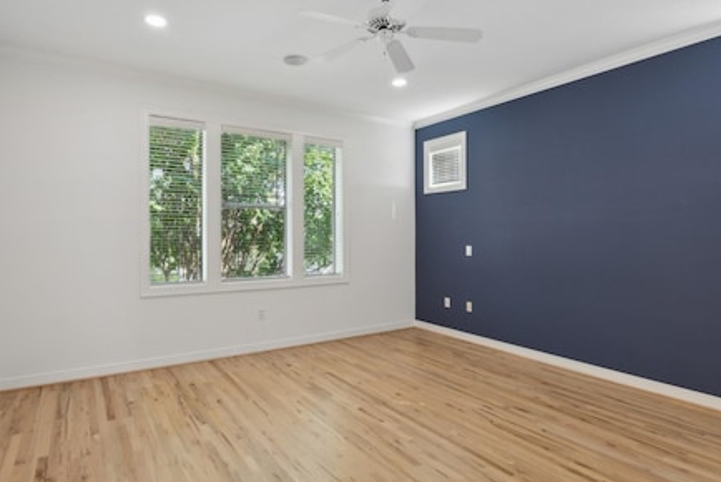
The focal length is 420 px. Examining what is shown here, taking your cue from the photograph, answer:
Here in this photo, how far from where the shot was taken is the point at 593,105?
4039 millimetres

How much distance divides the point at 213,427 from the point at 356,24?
2781mm

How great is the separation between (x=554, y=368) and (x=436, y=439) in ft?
6.83

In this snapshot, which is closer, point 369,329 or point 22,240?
point 22,240

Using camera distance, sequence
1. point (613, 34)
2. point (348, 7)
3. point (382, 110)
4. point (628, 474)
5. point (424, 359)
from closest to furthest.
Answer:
point (628, 474) < point (348, 7) < point (613, 34) < point (424, 359) < point (382, 110)

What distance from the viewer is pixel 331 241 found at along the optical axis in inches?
212

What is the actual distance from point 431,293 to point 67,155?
439cm

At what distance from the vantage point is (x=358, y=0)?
2789 mm

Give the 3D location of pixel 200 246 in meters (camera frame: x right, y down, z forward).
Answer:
(-1.69, 0.06, 4.33)

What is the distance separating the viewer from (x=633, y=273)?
12.4ft

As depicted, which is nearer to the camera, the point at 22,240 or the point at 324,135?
the point at 22,240

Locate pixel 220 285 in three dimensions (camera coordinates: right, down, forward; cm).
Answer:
(-150, 46, 441)

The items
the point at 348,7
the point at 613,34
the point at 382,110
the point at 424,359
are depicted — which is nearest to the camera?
the point at 348,7

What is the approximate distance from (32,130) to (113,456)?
2798 mm

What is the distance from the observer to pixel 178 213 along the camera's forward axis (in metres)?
4.20

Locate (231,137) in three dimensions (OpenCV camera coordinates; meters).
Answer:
(-1.42, -1.14, 4.55)

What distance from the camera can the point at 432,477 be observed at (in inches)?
90.8

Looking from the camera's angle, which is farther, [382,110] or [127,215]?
[382,110]

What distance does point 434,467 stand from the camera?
7.88ft

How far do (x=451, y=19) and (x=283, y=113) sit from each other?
2350 millimetres

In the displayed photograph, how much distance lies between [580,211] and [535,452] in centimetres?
243

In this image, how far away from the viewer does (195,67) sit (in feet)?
12.6

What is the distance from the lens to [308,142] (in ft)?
16.7
